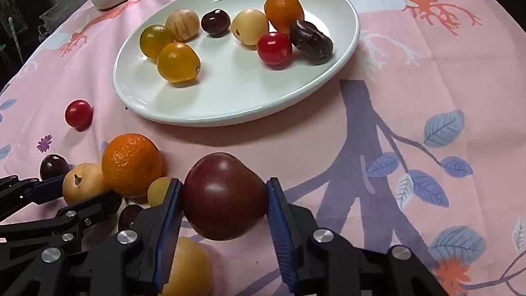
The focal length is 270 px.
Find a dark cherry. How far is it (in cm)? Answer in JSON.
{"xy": [216, 21], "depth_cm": 28.6}
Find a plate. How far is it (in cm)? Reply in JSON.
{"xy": [235, 88], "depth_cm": 23.4}
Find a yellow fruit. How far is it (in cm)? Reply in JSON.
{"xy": [190, 284], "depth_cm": 11.9}
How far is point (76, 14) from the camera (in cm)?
56.0
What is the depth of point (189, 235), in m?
0.164
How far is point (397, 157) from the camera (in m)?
0.155
